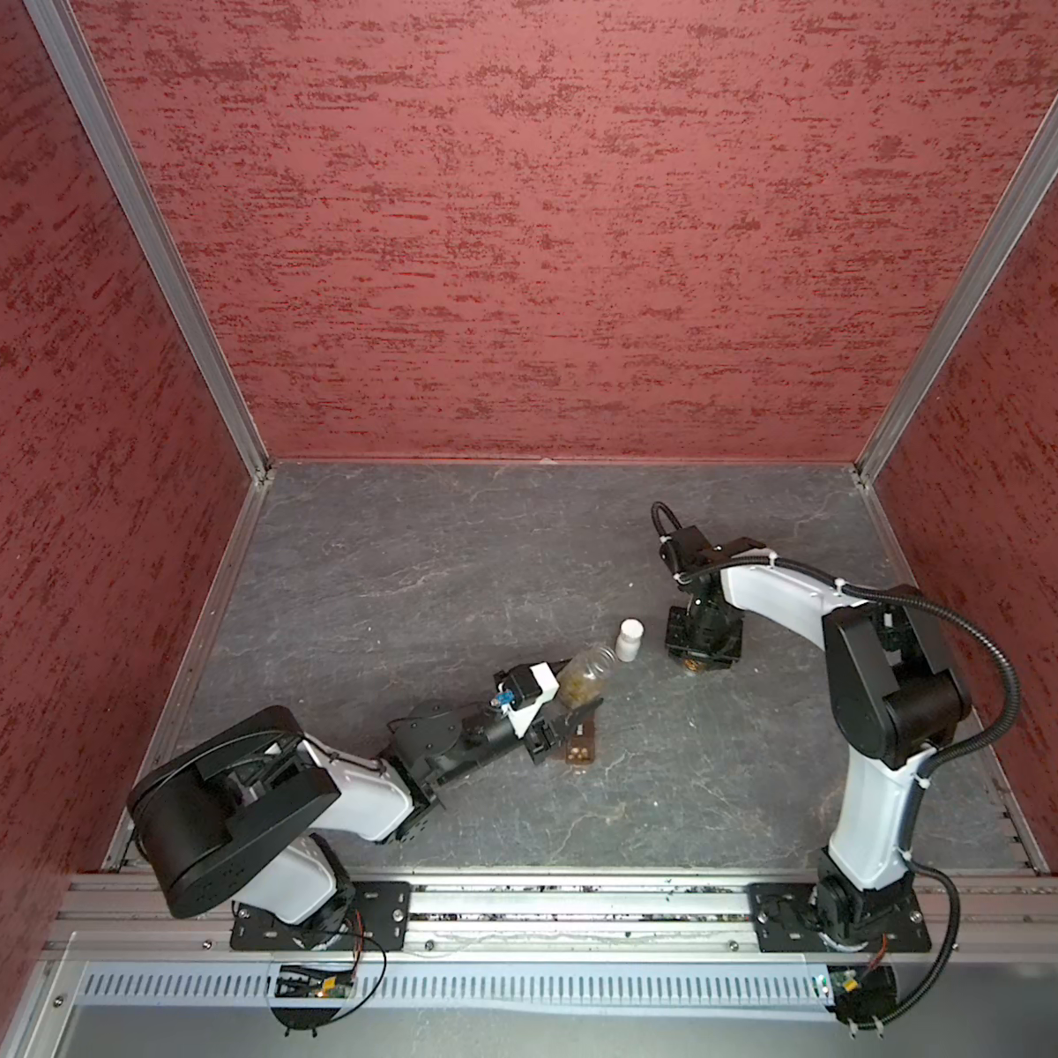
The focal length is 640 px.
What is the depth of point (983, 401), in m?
0.962
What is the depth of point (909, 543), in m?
1.156
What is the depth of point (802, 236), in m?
0.915
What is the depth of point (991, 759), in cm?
93.2
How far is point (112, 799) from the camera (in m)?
0.870
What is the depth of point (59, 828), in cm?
76.6
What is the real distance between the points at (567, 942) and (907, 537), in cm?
89.1
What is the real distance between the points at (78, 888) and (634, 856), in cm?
69.6
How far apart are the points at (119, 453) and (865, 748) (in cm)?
94.9
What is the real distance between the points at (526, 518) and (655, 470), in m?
0.273
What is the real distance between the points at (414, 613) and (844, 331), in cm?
83.3
